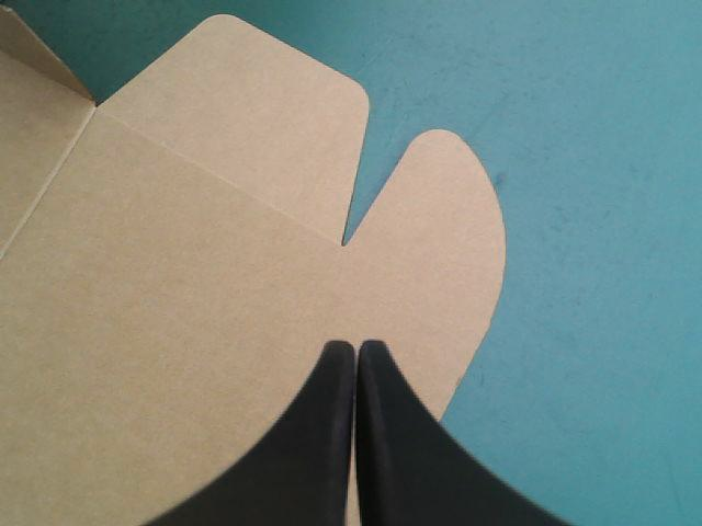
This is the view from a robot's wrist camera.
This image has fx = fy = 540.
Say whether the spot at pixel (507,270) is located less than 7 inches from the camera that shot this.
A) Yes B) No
B

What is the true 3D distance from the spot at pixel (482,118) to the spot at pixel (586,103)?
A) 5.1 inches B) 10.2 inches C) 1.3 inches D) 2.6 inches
D

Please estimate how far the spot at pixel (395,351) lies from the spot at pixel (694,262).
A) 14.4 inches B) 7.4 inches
B

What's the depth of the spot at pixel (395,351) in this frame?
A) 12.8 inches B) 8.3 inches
A

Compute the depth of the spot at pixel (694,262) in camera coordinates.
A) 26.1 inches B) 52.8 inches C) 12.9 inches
C

